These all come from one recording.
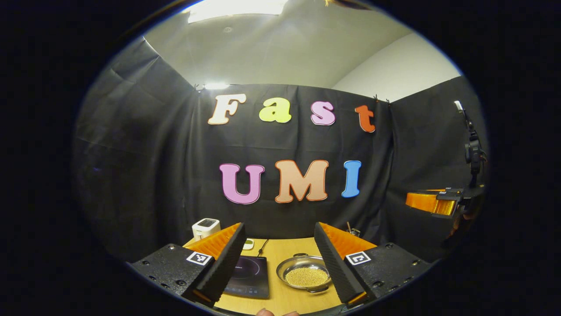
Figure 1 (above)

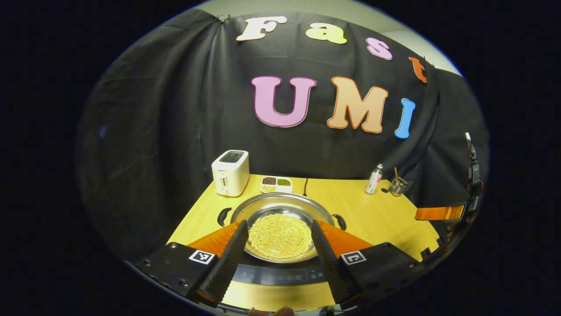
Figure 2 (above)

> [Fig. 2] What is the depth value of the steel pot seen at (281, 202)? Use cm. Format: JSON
{"result_cm": 44.6}
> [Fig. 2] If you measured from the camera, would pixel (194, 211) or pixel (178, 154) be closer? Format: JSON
{"result": "pixel (194, 211)"}
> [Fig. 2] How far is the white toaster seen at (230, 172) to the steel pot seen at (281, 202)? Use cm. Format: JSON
{"result_cm": 22.8}
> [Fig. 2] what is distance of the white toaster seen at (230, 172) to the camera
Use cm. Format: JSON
{"result_cm": 50.5}
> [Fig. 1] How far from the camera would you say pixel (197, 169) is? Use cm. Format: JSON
{"result_cm": 86.2}
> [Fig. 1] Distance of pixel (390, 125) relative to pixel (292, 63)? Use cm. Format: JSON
{"result_cm": 185.5}
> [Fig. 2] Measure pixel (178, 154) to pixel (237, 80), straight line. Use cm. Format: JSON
{"result_cm": 54.8}
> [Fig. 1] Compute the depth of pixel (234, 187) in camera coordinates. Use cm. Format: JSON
{"result_cm": 86.5}
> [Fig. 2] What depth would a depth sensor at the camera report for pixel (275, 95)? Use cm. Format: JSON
{"result_cm": 61.0}
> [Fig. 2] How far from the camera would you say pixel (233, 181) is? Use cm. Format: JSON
{"result_cm": 52.4}
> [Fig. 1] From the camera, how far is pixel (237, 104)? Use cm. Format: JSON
{"result_cm": 92.3}
